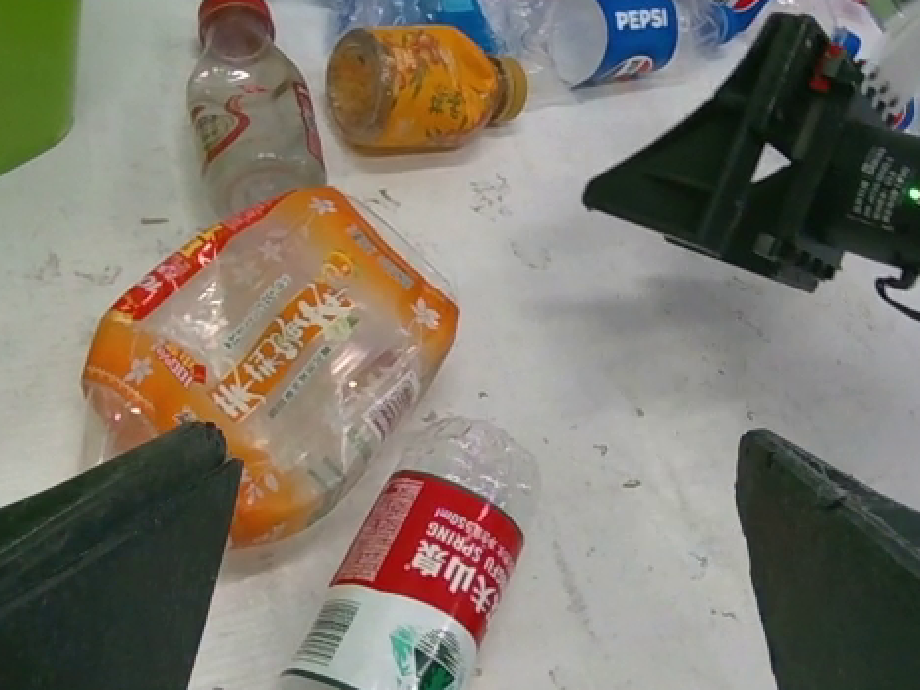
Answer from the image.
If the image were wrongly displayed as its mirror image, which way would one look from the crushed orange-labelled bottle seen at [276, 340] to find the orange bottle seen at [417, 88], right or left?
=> Left
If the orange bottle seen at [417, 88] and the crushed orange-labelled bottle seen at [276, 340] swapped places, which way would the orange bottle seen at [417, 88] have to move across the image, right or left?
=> Left
